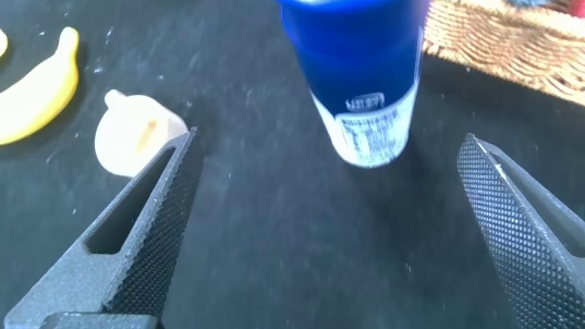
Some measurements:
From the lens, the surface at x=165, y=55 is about 11.8 inches away.
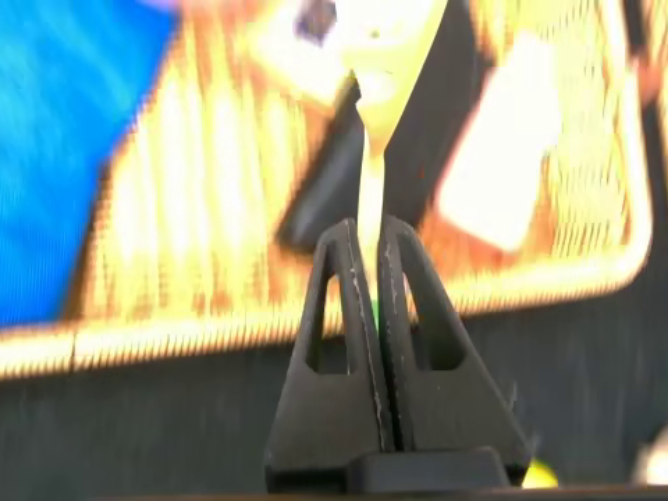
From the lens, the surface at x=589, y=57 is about 9.6 inches away.
